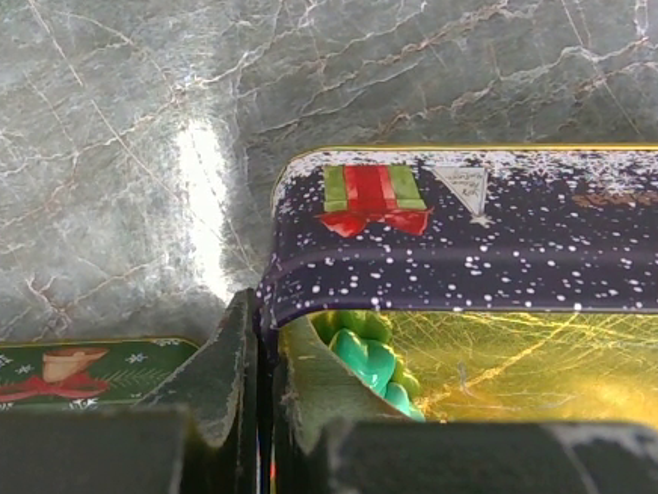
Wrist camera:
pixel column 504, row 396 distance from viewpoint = 20 cm.
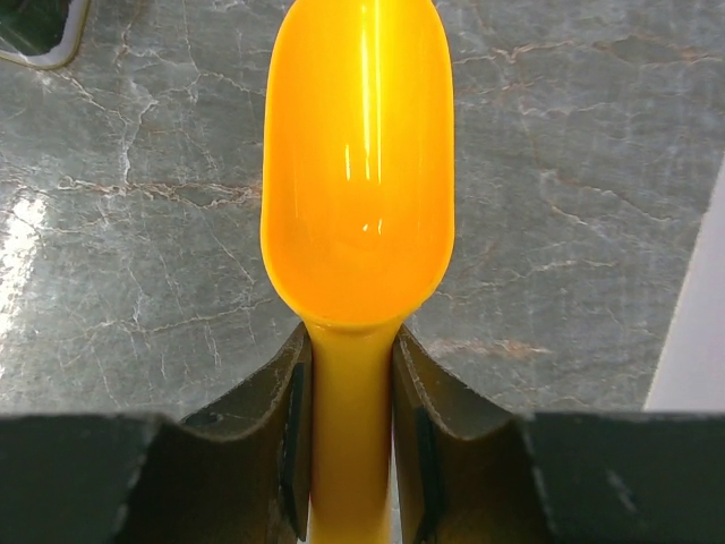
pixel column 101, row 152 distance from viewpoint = 19 cm.
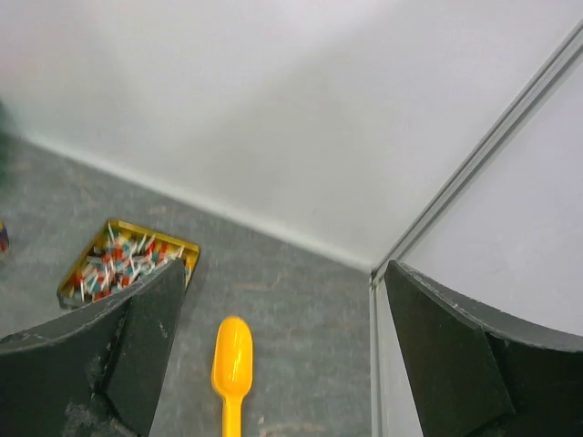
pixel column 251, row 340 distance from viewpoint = 61 cm.
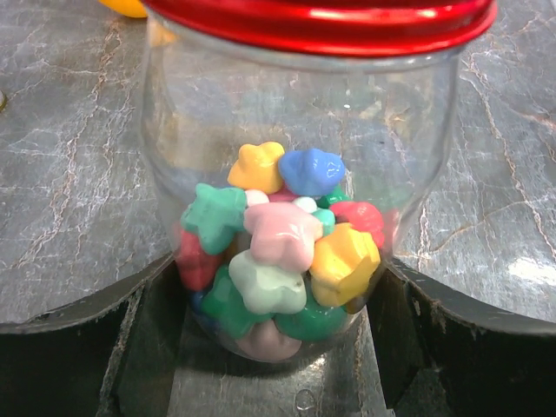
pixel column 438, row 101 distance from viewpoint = 24 cm.
